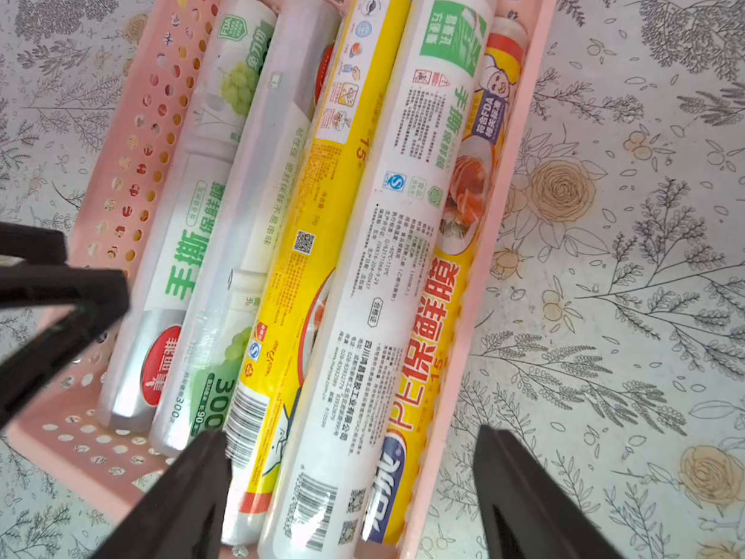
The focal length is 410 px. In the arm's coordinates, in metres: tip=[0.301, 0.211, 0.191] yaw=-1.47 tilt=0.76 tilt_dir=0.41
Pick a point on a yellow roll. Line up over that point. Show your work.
Yellow roll: pixel (435, 347)
Where the gripper would land: (421, 390)
Gap right in the picture ≈ 0.009 m
Gap up in the picture ≈ 0.022 m
Picture right, in the arm's axes = (cos(yaw), sin(yaw)) = (cos(-1.47), sin(-1.47)) = (0.101, -0.995)
Picture up, in the arm's axes = (-sin(yaw), cos(yaw)) = (0.995, 0.101)
Move = gap right × picture right + gap up × picture up = 0.009 × (0.101, -0.995) + 0.022 × (0.995, 0.101) = (0.023, -0.007) m
Goal = tip + move = (0.301, 0.211) + (0.023, -0.007) = (0.324, 0.204) m
Distance to move = √(0.023² + (-0.007)²) = 0.024 m
Lined up already (within 0.02 m)? 0.024 ≥ 0.02, so no
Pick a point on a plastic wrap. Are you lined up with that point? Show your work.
Plastic wrap: pixel (377, 246)
Where the gripper would land: (421, 390)
Gap right in the picture ≈ -0.016 m
Gap up in the picture ≈ 0.071 m
Picture right, in the arm's axes = (cos(yaw), sin(yaw)) = (cos(-1.47), sin(-1.47)) = (0.101, -0.995)
Picture up, in the arm's axes = (-sin(yaw), cos(yaw)) = (0.995, 0.101)
Move = gap right × picture right + gap up × picture up = -0.016 × (0.101, -0.995) + 0.071 × (0.995, 0.101) = (0.069, 0.023) m
Goal = tip + move = (0.301, 0.211) + (0.069, 0.023) = (0.370, 0.234) m
Distance to move = √(0.069² + 0.023²) = 0.073 m
Lined up (within 0.02 m)? 0.073 ≥ 0.02, so no
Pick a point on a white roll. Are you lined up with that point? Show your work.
White roll: pixel (183, 260)
Where the gripper would land: (421, 390)
Gap right in the picture ≈ -0.168 m
Gap up in the picture ≈ 0.077 m
Picture right, in the arm's axes = (cos(yaw), sin(yaw)) = (cos(-1.47), sin(-1.47)) = (0.101, -0.995)
Picture up, in the arm's axes = (-sin(yaw), cos(yaw)) = (0.995, 0.101)
Move = gap right × picture right + gap up × picture up = -0.168 × (0.101, -0.995) + 0.077 × (0.995, 0.101) = (0.060, 0.175) m
Goal = tip + move = (0.301, 0.211) + (0.060, 0.175) = (0.361, 0.386) m
Distance to move = √(0.060² + 0.175²) = 0.185 m
Lined up (within 0.02 m)? 0.185 ≥ 0.02, so no
